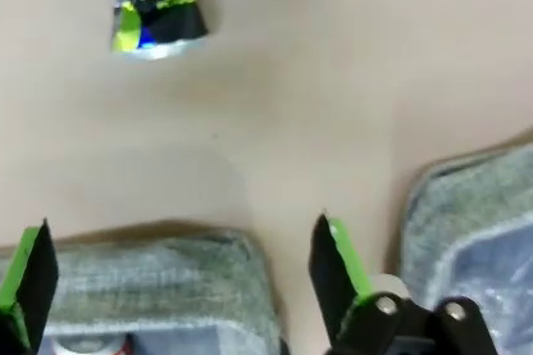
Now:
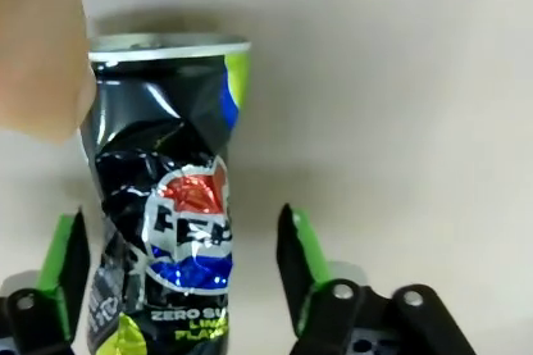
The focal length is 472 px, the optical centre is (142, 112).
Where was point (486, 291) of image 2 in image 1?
[449, 21]
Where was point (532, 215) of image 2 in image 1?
out of view
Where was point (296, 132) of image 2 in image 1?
out of view
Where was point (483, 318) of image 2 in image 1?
[460, 52]
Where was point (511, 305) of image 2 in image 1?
[487, 42]
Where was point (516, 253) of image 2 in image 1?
out of view
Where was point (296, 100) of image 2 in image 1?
out of view
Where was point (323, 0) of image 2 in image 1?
out of view
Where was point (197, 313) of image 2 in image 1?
out of view
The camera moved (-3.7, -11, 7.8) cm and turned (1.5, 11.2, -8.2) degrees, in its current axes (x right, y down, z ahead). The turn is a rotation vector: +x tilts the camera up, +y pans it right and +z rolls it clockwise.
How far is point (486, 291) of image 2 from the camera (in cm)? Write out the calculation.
In image 1: (449, 21)
Lens distortion: too large to triangulate
Estimated depth: about 17.3 cm
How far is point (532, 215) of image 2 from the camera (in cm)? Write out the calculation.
In image 1: out of view, so can't triangulate
Estimated depth: about 16.2 cm
